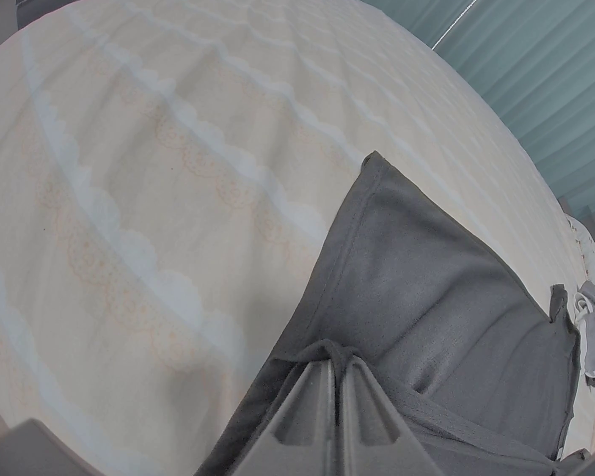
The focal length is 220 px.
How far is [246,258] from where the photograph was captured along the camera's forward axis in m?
0.111

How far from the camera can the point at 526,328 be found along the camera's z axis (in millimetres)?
152

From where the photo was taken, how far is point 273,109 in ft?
0.518

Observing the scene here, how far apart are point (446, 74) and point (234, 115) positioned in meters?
0.767

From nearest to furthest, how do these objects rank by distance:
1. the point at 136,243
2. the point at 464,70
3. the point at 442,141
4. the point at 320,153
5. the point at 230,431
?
the point at 230,431 < the point at 136,243 < the point at 320,153 < the point at 442,141 < the point at 464,70

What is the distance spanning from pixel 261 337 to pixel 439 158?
26.4 centimetres

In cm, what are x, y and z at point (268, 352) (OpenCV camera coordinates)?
(-1.5, 5.3, 9.7)

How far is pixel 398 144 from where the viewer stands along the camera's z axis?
197mm

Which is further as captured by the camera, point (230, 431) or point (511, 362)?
point (511, 362)

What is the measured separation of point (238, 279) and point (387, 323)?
8.4cm

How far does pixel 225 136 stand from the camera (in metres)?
0.136

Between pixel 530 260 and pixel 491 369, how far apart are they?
0.258 m

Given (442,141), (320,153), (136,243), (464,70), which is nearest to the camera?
(136,243)

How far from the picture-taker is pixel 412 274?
0.127m

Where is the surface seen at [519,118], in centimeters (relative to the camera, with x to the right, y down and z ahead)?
(128.2, -75.0, 79.5)

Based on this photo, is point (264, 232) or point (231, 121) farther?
point (231, 121)

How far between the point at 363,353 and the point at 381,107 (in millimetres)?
247

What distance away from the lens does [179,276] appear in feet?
0.321

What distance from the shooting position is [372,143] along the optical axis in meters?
0.182

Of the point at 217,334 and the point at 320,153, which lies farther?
the point at 320,153

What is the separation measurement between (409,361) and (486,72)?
1.573 metres

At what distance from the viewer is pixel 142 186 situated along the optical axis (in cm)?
10.7

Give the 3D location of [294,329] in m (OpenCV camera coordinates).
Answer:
(-0.002, 0.044, 0.102)
